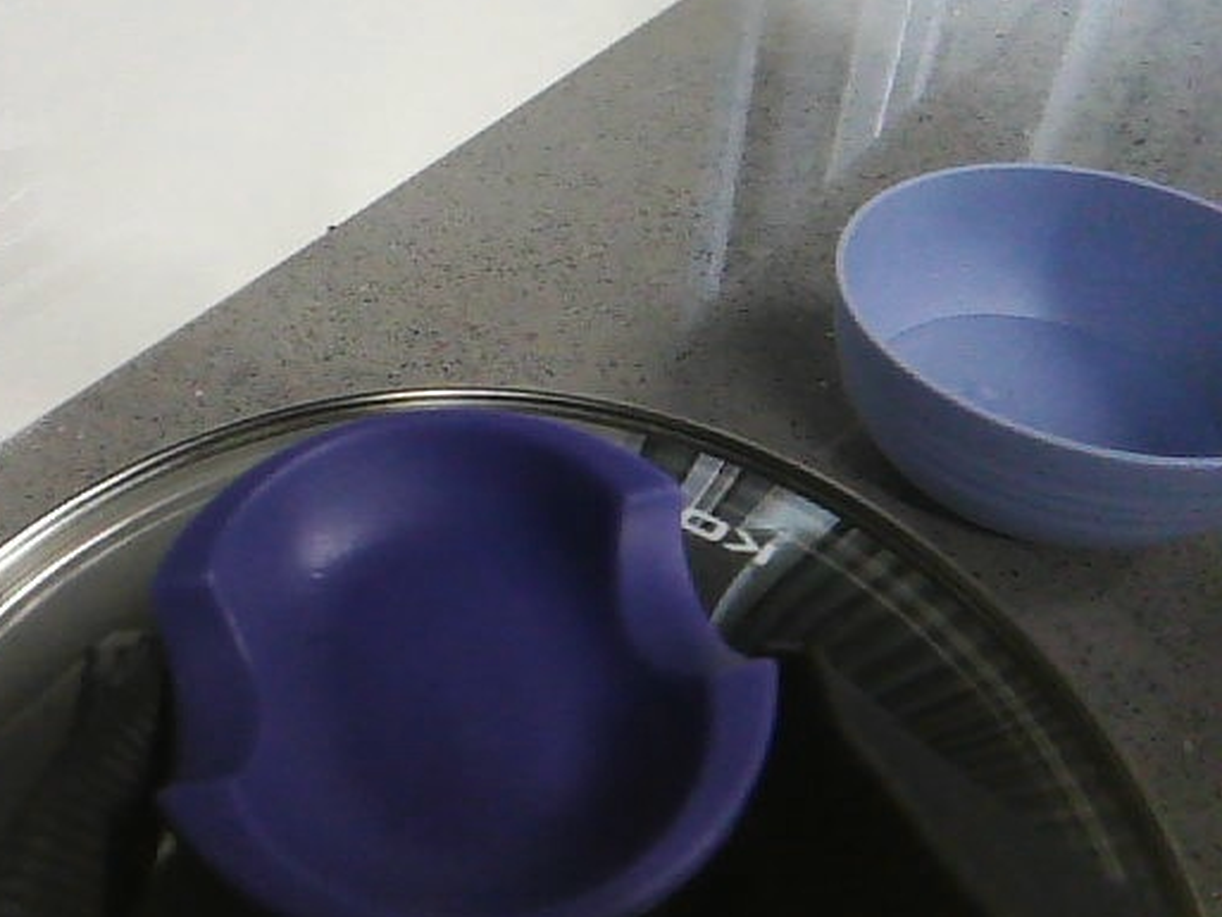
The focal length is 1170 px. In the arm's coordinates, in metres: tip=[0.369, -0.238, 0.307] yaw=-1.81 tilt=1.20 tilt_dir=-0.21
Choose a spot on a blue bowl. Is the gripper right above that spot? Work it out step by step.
Blue bowl: pixel (463, 687)
Spot straight below the gripper: (459, 722)
Gap right in the picture ≈ 0.000 m
Gap up in the picture ≈ 0.002 m
Picture right, in the arm's axes = (cos(yaw), sin(yaw)) = (cos(-1.81), sin(-1.81)) = (-0.237, -0.972)
Picture up, in the arm's axes = (-sin(yaw), cos(yaw)) = (0.972, -0.237)
Move = gap right * picture right + gap up * picture up = 0.000 * (-0.237, -0.972) + 0.002 * (0.972, -0.237) = (0.002, 0.000) m
New position = tip + move = (0.369, -0.238) + (0.002, 0.000) = (0.371, -0.238) m
Distance to move = sqrt(0.002^2 + 0.000^2) = 0.002 m
Lined up (within 0.02 m)? 0.002 < 0.02, so yes
